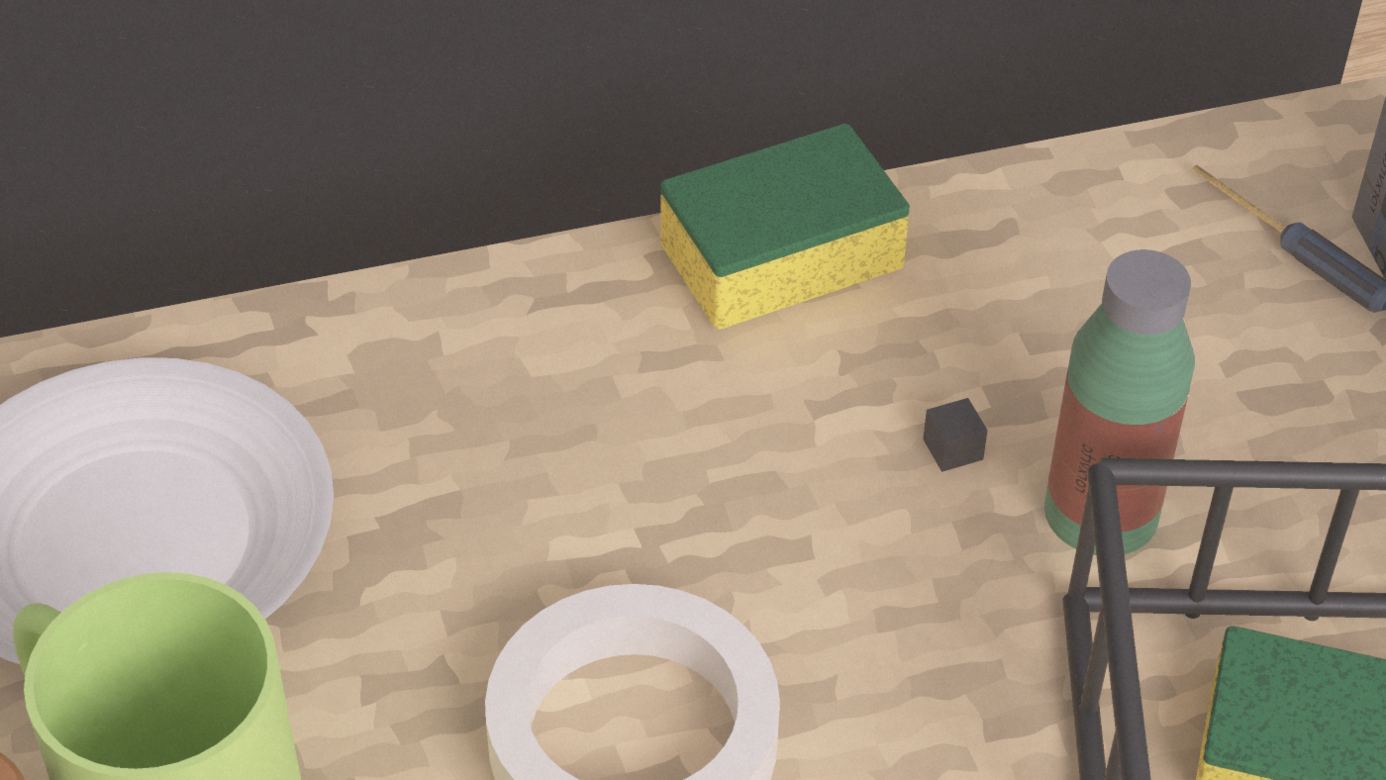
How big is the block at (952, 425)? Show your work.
Physical size ≈ 2.5 cm
Edge pixels: (946, 404), (964, 464)
Size in the image = √((964 − 946)² + (464 − 404)²) = 63 px
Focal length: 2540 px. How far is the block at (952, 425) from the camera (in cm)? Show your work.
Distance from the camera = focal length × physical size ÷ size in the image = 2540 × 2.5 ÷ 63 = 100.8 cm
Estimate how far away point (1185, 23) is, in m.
1.317
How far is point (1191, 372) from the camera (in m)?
0.929
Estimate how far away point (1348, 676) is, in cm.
91.8
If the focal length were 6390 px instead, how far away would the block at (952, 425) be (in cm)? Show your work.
Distance from the camera = focal length × physical size ÷ size in the image = 6390 × 2.5 ÷ 63 = 253.6 cm
